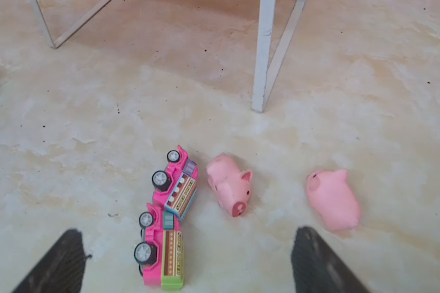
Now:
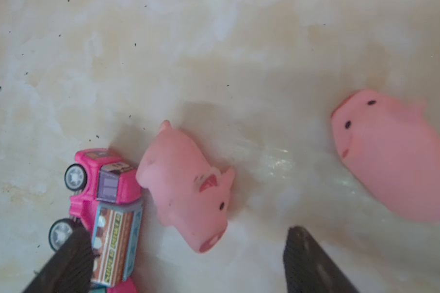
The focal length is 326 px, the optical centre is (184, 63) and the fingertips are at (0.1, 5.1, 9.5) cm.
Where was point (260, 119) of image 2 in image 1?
[270, 174]
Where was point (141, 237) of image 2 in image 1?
[190, 210]
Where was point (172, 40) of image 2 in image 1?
[231, 125]
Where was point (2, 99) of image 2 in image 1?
[117, 118]
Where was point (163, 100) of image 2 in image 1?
[218, 150]
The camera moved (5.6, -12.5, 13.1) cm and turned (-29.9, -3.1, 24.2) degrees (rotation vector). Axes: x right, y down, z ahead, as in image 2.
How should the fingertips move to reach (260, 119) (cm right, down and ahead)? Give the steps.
Match in image 1: (270, 174)
Lens distortion: small
Corrected for the turn = (270, 174) rotated by (29.9, 3.1, -24.2) degrees = (291, -45)
Shift in y = -45 - 119 = -164 px
Pixels from centre = -45 - 63 = -108 px
Depth = (focal length × move down - pixels from centre × move ahead) / shift = (326 × (-12.5) - (-108) × 13.1) / (-164) = (-4075 - (-1414.8)) / (-164) = -2660.2 / (-164) = 16.2 cm
Right of the camera ≈ 3.8 cm
Down from the camera ≈ 2.6 cm
Offset = (right, down, depth) - fingertips = (3.8, 2.6, 16.2) - (0.1, 5.1, 9.5) = (3.7, -2.5, 6.7) cm
Would closing now pinch that exact spot? no
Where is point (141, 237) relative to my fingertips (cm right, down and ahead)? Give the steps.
Match in image 1: (190, 210)
Lens distortion: small
Corrected for the turn = (190, 210) rotated by (29.9, 3.1, -24.2) degrees = (227, 18)
Shift in y = 18 - 237 = -219 px
Pixels from centre = 18 - 63 = -45 px
Depth = (focal length × move down - pixels from centre × move ahead) / shift = (326 × (-12.5) - (-45) × 13.1) / (-219) = (-4075 - (-589.5)) / (-219) = -3485.5 / (-219) = 15.9 cm
Right of the camera ≈ -2.1 cm
Down from the camera ≈ 8.0 cm
Offset = (right, down, depth) - fingertips = (-2.1, 8.0, 15.9) - (0.1, 5.1, 9.5) = (-2.2, 2.9, 6.4) cm
Would closing now pinch that exact spot? no
